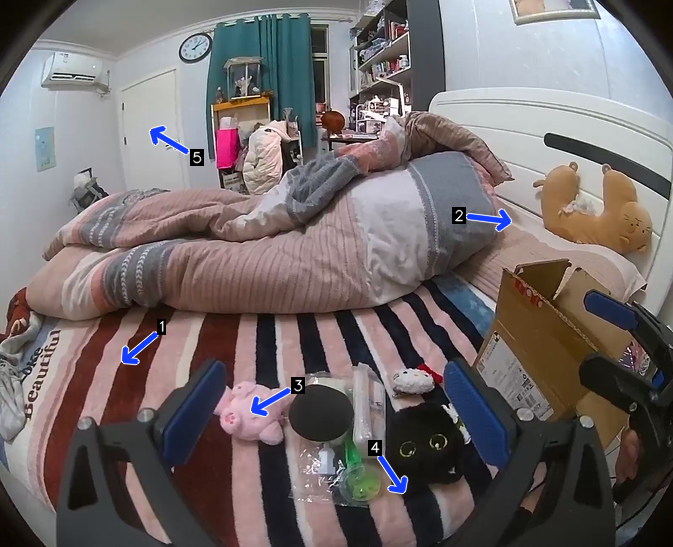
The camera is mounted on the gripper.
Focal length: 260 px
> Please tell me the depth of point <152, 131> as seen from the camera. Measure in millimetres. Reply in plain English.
I'd estimate 2075 mm.
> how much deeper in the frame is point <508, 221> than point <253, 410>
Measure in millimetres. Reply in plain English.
The gap is 392 mm.
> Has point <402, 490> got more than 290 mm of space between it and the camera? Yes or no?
no
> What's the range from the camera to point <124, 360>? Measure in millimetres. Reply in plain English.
326 mm from the camera.
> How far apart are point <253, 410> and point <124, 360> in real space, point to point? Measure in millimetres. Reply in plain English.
They're about 287 mm apart.
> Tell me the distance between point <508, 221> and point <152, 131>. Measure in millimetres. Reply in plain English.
Approximately 3476 mm.
